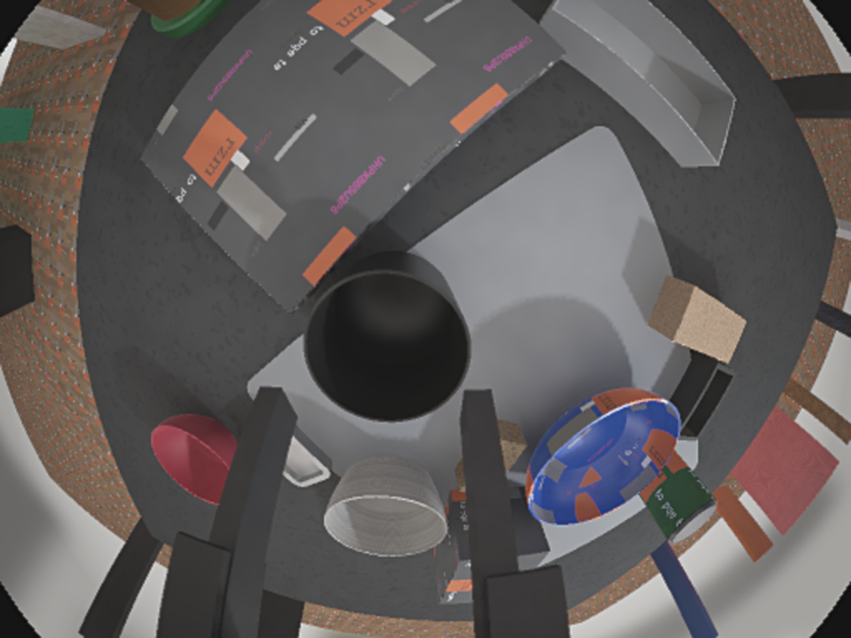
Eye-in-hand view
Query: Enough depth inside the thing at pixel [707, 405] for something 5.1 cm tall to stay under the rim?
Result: No
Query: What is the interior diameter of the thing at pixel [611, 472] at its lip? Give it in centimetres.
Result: 15.8
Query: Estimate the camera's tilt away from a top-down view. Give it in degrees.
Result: 20
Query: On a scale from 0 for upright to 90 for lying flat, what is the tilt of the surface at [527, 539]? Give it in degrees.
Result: 0
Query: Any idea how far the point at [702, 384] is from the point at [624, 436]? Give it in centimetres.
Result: 10.3
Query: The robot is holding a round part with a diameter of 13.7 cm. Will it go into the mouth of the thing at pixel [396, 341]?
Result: No
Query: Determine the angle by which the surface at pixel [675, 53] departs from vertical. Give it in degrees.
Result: 0
